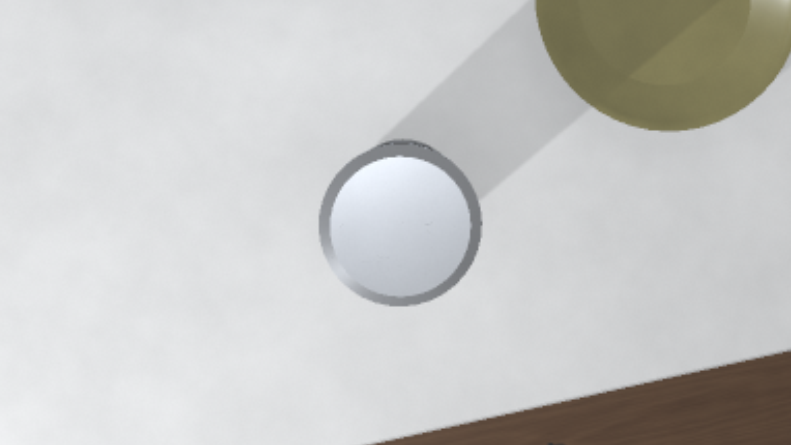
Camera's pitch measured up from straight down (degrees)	7
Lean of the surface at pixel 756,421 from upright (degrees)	90
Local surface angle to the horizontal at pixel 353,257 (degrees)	1
